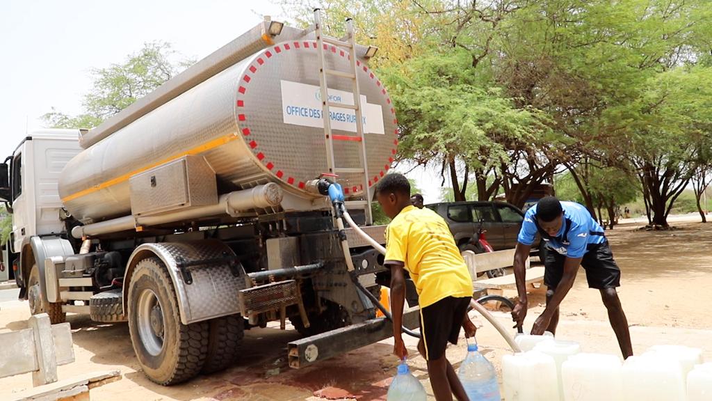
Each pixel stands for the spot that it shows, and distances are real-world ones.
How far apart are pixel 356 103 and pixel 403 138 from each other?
23.4 feet

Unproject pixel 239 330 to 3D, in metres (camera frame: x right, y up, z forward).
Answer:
(-1.02, -1.13, 4.60)

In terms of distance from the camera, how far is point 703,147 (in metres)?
20.7

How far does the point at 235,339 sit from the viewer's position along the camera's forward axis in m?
4.59

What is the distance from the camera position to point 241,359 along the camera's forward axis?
5.48 m

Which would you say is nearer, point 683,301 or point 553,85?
point 683,301

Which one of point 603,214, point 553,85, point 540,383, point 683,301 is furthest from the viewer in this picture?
point 603,214

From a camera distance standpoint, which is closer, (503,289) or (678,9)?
(503,289)

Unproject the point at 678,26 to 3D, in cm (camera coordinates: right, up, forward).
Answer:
(723, 391, 1184)

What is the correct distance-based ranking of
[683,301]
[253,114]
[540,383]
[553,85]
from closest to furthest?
[540,383]
[253,114]
[683,301]
[553,85]

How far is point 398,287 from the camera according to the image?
284cm

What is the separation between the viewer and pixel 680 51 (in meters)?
15.0

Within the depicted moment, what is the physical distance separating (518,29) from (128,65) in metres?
16.2

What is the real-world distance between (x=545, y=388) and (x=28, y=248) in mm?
8155

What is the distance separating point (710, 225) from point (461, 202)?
69.5 ft

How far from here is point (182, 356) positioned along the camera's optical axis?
14.3ft

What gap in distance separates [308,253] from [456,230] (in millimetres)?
6955

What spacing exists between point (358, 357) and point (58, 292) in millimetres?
4532

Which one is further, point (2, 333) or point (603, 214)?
point (603, 214)

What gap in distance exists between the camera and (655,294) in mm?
8219

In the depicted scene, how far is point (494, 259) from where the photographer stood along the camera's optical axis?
26.6 ft

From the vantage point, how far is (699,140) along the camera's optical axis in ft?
51.9

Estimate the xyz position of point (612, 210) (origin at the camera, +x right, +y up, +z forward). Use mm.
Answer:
(16761, -660, 34500)
